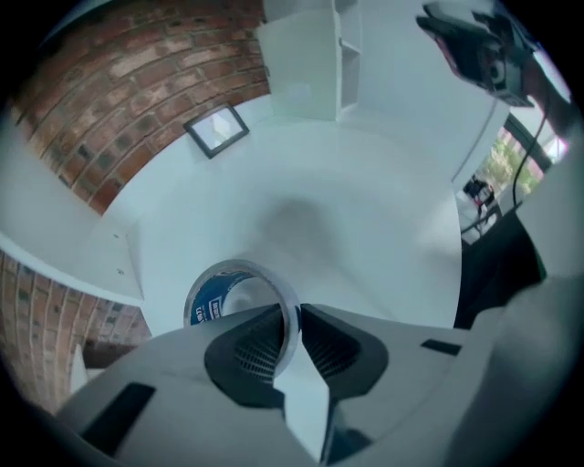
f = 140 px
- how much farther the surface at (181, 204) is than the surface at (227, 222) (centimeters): 3.8
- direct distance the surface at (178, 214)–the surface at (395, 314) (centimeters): 38.7
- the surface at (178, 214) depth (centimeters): 23.2
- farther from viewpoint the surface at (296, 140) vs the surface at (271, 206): surface at (296, 140)
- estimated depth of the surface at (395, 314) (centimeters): 12.3
